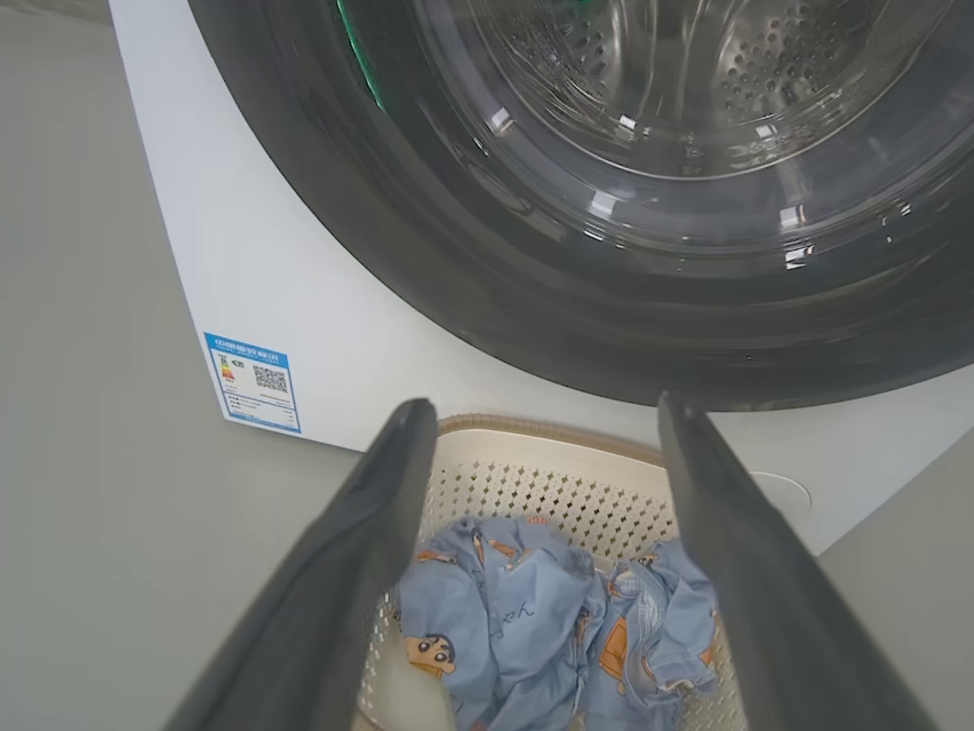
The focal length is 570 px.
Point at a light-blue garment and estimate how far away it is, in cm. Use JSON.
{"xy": [500, 589], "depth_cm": 38.7}
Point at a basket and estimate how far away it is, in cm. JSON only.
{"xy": [515, 467], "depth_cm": 45.3}
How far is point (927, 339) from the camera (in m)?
0.298
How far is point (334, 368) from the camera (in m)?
0.430
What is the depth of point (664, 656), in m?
0.362
